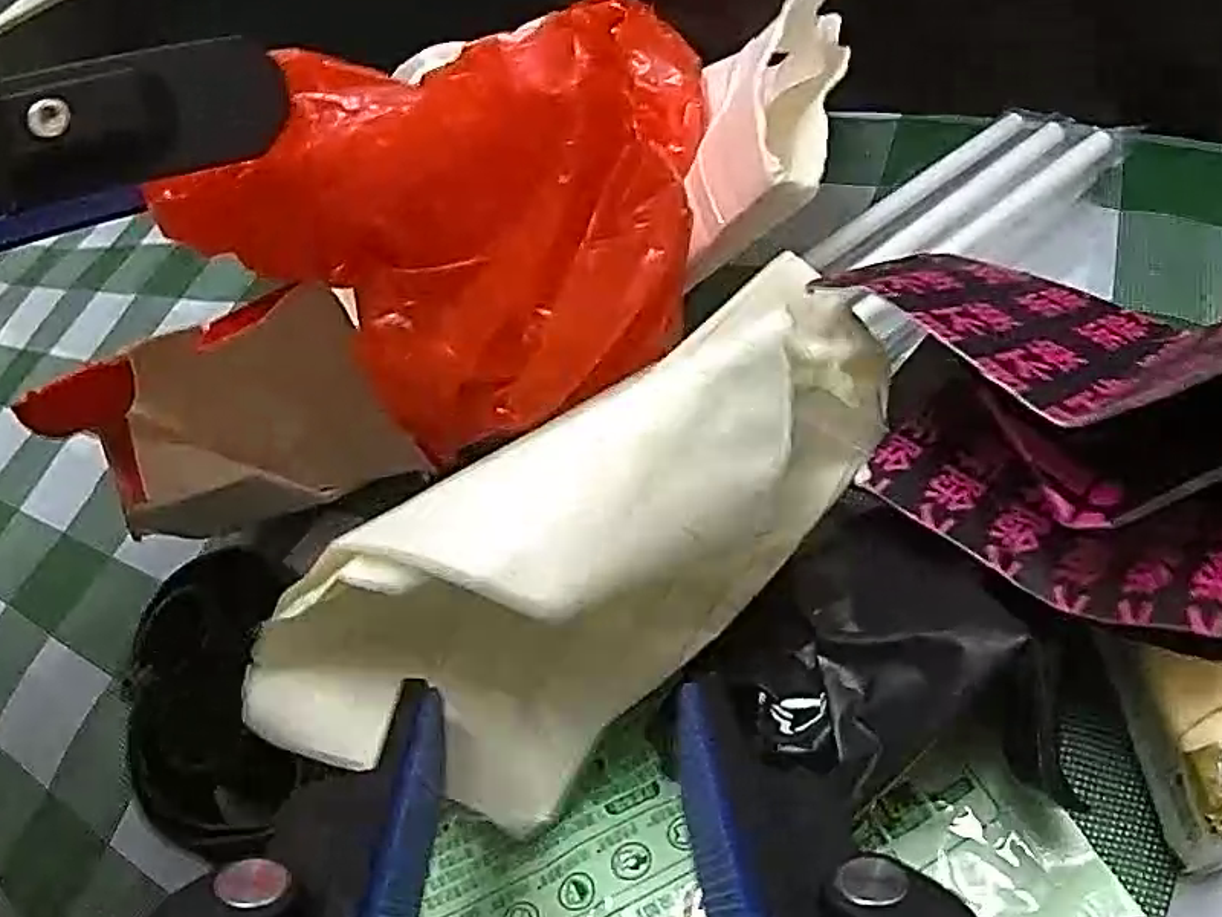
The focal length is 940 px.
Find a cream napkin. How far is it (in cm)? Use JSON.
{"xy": [591, 520], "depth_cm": 11.4}
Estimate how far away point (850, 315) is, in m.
0.125
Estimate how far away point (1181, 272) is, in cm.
15.8
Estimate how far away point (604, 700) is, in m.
0.124
